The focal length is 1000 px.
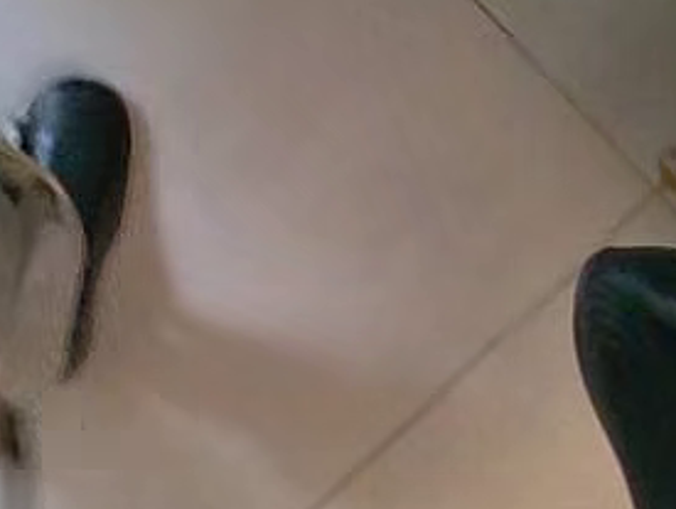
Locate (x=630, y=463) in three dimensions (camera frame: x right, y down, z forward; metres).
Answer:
(0.026, 0.019, 0.098)

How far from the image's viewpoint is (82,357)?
64.5 cm

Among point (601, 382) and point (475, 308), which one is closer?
point (601, 382)

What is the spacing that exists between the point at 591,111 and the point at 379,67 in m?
0.136

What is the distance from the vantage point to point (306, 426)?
26.53 inches

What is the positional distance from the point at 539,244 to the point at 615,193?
0.057 meters

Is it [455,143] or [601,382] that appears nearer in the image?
[601,382]

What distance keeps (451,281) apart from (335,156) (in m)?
0.112

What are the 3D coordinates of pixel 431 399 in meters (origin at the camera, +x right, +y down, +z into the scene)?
(0.059, 0.094, 0.678)

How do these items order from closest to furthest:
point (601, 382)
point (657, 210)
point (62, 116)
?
point (601, 382), point (62, 116), point (657, 210)

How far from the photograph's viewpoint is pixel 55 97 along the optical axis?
0.581 metres

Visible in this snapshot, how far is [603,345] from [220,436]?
1.933ft

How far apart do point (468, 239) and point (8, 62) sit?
30.9 centimetres

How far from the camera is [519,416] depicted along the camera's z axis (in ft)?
2.258

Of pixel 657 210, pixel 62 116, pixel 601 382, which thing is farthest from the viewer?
pixel 657 210

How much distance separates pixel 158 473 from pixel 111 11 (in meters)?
0.307

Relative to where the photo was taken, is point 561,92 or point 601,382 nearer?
point 601,382

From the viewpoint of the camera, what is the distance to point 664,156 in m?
0.657

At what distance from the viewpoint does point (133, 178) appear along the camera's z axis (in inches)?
24.19

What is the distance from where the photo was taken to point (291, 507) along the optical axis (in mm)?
688

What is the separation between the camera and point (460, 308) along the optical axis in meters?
0.664

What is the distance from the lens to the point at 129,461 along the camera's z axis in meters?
0.666

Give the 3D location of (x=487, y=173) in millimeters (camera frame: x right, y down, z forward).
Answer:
(93, -52, 643)
